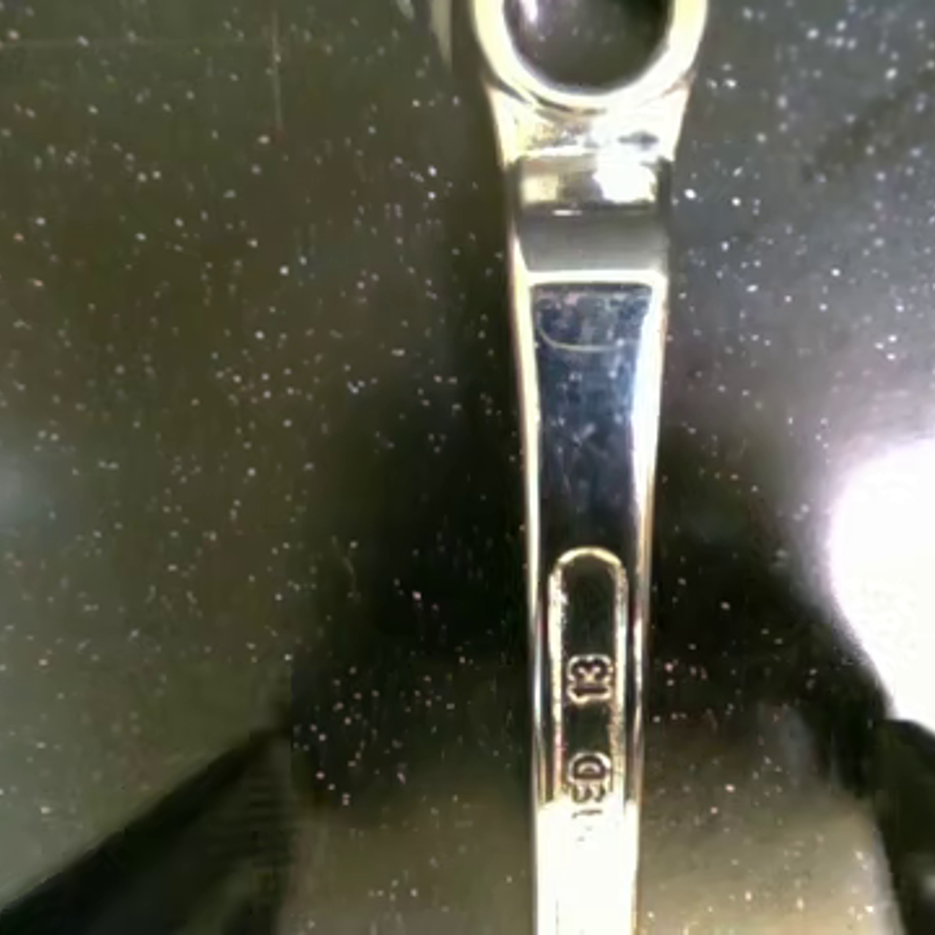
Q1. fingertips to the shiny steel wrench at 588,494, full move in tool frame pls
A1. 0.2 cm to the right, 3.3 cm up, 0.9 cm forward

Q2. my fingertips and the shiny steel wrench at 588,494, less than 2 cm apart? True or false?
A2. false

